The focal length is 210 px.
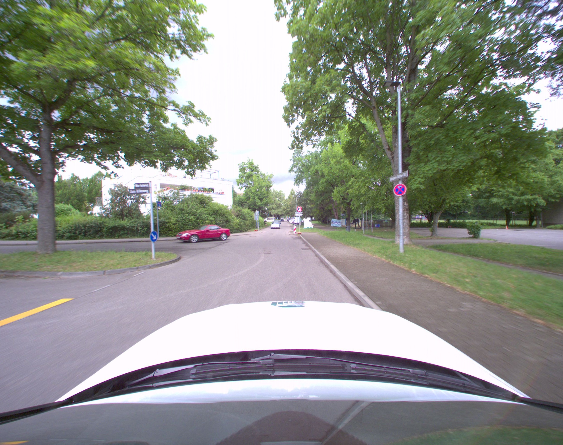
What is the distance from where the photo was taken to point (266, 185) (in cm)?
4668

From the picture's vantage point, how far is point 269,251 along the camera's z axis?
1072 cm

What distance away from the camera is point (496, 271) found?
484 centimetres

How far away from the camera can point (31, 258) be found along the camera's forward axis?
748 centimetres

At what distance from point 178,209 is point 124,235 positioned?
4.45 meters

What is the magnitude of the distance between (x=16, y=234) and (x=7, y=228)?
193 cm

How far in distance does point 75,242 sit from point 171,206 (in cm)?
766

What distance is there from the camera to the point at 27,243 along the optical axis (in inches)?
548

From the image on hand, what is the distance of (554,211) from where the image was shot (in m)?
29.2

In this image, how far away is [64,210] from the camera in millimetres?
28795

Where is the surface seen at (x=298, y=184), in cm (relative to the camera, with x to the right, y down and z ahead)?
(234, -641, 3746)

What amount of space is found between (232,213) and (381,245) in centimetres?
2071

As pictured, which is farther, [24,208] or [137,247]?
[24,208]

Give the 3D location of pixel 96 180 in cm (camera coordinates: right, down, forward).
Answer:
(-3912, -836, 4356)

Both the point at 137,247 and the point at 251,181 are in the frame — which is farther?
the point at 251,181

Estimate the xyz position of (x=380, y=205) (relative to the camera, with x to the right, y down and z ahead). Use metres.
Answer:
(10.15, -1.71, 22.47)

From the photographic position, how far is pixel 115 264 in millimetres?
6836

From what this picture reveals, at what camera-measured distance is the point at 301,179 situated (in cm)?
3728

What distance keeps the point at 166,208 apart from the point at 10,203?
11679mm

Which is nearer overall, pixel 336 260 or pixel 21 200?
pixel 336 260

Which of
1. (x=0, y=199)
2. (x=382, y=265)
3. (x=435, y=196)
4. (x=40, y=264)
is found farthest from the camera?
(x=0, y=199)

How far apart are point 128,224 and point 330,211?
150 ft

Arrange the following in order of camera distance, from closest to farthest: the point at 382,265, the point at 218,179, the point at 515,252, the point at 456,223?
the point at 382,265
the point at 515,252
the point at 218,179
the point at 456,223
